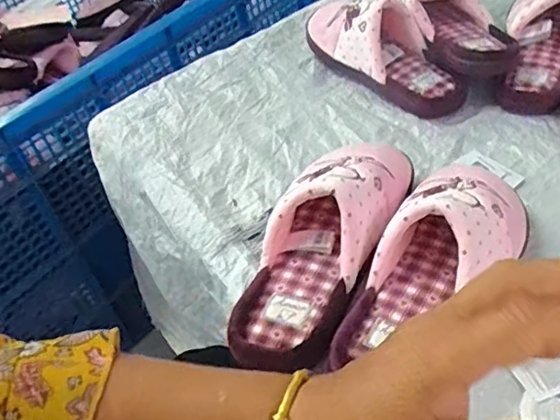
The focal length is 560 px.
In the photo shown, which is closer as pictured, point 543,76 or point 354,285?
point 354,285

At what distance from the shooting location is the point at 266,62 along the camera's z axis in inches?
27.94

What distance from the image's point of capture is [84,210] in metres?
0.83

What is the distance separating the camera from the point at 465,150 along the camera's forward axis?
0.56m

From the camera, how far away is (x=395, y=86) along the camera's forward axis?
24.34 inches

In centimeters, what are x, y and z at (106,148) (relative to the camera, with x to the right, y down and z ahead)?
(-19.2, -6.9, 62.9)

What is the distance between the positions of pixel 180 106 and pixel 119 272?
1.141 ft

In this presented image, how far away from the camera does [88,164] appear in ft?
2.66

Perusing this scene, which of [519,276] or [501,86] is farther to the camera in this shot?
[501,86]

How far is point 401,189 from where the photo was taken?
476 millimetres

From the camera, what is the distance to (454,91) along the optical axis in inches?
23.67

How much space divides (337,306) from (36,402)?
0.21m

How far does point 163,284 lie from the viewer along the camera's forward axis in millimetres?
640

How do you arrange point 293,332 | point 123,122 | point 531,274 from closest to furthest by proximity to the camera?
point 531,274, point 293,332, point 123,122

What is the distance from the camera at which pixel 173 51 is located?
85.1 cm

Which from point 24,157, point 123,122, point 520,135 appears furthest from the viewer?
point 24,157

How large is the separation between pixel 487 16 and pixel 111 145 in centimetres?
45.1

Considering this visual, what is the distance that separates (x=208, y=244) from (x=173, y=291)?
15.1cm

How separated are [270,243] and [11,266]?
1.581ft

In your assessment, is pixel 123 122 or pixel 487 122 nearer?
pixel 487 122

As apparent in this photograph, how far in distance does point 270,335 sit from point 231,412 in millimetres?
140

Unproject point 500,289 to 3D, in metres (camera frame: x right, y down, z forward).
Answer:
(0.096, 0.035, 0.242)

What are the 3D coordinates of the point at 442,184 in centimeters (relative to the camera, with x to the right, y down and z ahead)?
(13.4, -2.1, 45.7)
